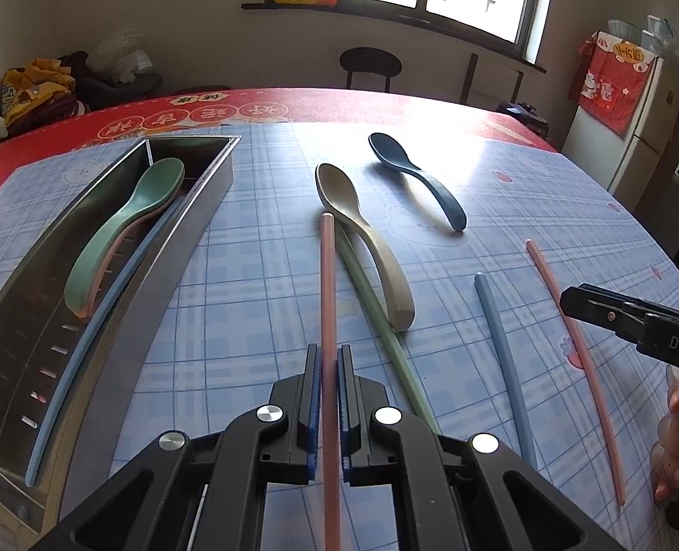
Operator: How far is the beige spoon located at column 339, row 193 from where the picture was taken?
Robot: 23.3 centimetres.
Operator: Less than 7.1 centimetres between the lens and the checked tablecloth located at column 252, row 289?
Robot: No.
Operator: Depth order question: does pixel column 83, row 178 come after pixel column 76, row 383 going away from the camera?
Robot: Yes.
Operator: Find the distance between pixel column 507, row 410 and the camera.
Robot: 13.9 centimetres.
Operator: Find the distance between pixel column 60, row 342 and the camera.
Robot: 12.5 centimetres.
